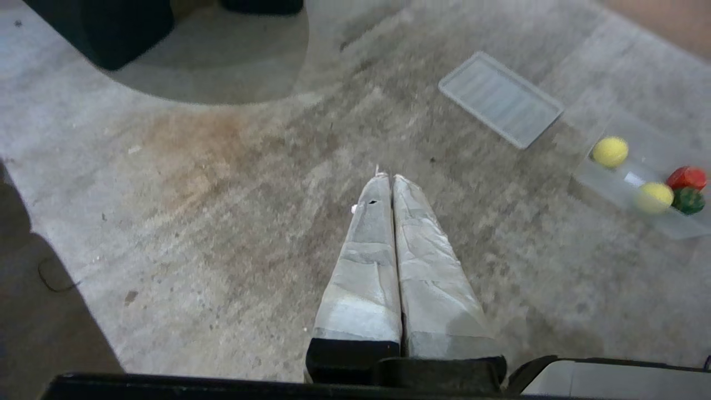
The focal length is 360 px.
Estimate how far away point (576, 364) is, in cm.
41.3
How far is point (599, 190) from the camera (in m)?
0.793
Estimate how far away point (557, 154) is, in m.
0.842
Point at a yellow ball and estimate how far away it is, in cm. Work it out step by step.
Pixel: (611, 150)
Opposite edges: (603, 165), (618, 136)
Size in pixels = sqrt((618 - 603)^2 + (165 - 136)^2) = 33 px
Real size: about 7.0 cm
Distance = focal length * real size / size in pixels = 360 * 7.0 / 33 = 76.4 cm
